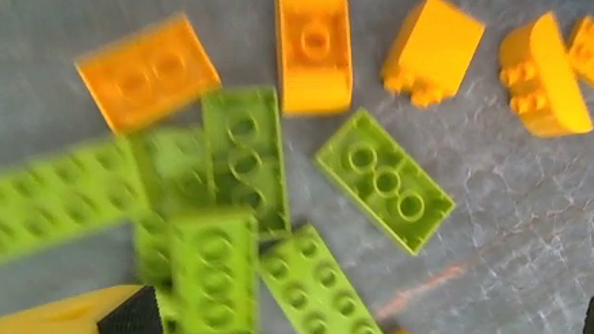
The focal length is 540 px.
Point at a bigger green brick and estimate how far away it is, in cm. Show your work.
Pixel: (42, 202)
Edges: (44, 158), (70, 240)
Size in pixels = √((70 - 44)² + (240 - 158)²) = 86 px
Real size ≈ 3.2 cm
Distance from the camera = focal length · real size / size in pixels = 540 · 3.2 / 86 = 20.1 cm
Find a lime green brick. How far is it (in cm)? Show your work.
Pixel: (214, 242)
Edges: (172, 282), (256, 281)
Size in pixels = √((256 - 172)² + (282 - 281)²) = 84 px
Real size ≈ 3.3 cm
Distance from the camera = focal length · real size / size in pixels = 540 · 3.3 / 84 = 21.2 cm
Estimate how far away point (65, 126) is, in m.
0.229
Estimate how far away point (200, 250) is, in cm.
20.9
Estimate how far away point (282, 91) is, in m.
0.242
